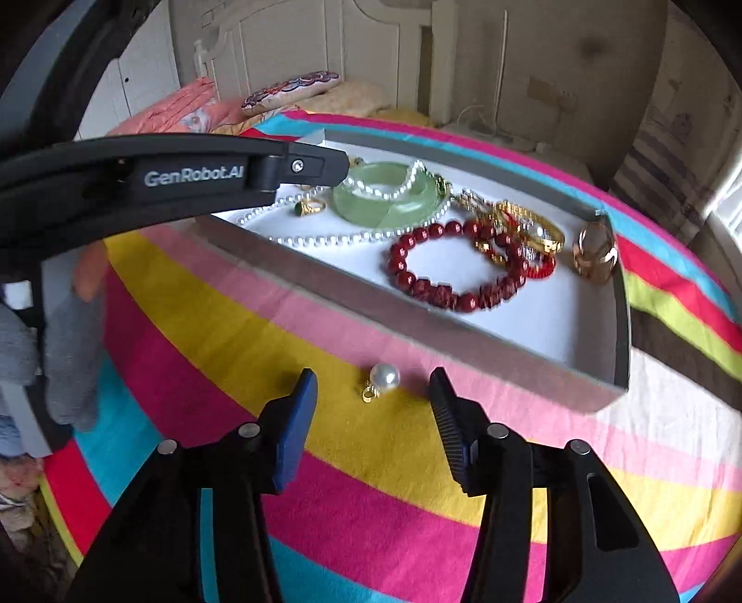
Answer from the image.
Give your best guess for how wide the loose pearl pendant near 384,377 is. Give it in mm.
12 millimeters.
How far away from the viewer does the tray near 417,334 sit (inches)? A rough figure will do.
5 inches.
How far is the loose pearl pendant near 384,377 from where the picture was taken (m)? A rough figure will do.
0.12 meters.
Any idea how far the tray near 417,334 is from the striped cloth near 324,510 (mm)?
91 millimeters.
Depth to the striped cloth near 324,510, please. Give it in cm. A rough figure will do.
9 centimeters.
